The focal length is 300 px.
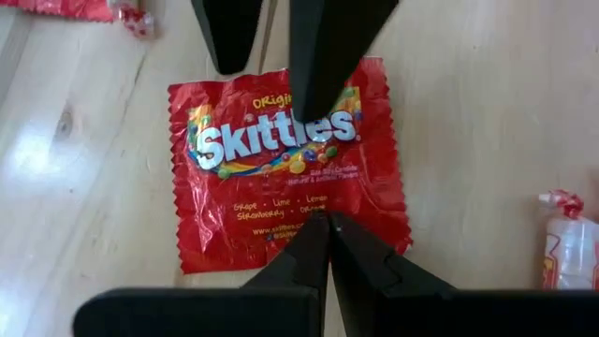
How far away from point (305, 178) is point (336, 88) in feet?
0.102

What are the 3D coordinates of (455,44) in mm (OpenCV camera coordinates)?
(52, -43, 101)

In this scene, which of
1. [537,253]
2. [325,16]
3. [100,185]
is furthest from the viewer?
[100,185]

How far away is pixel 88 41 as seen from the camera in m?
0.120

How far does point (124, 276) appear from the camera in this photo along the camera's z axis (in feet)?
0.333

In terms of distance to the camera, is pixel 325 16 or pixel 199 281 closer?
pixel 325 16

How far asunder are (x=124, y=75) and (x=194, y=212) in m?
0.062

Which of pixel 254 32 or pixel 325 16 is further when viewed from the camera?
pixel 254 32

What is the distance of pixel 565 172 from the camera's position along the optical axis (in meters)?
0.090

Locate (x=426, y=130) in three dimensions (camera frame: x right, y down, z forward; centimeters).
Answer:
(4.0, -1.3, 9.7)

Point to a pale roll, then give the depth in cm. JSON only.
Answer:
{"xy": [568, 248], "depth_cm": 8.3}

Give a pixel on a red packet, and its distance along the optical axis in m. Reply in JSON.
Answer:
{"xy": [284, 168], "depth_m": 0.099}

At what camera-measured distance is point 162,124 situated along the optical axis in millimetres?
109

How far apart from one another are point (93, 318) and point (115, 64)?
11.1 cm

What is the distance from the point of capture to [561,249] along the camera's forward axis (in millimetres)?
84

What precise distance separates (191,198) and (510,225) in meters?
0.100

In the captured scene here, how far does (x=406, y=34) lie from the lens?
104 millimetres

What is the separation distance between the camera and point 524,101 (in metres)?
0.095

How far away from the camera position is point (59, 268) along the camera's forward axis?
0.344 feet
